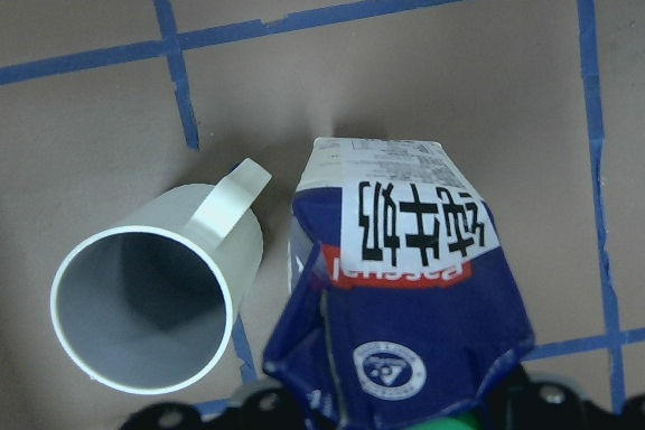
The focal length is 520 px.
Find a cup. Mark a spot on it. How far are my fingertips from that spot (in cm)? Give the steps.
Where the fingertips would meet: at (398, 348), depth ~ 16.0 cm
Cup: at (146, 296), depth ~ 30.6 cm
Forward = object depth - fingertip depth = 30.6 - 16.0 = 14.6 cm
Right of the fingertips ~ -13.8 cm
Down from the fingertips ~ 2.2 cm
Total distance = sqrt(forward**2 + right**2 + down**2) = sqrt(14.6**2 + (-13.8)**2 + 2.2**2) = 20.2 cm
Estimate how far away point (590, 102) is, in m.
0.319
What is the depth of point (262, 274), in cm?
33.8
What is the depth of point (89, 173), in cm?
32.2
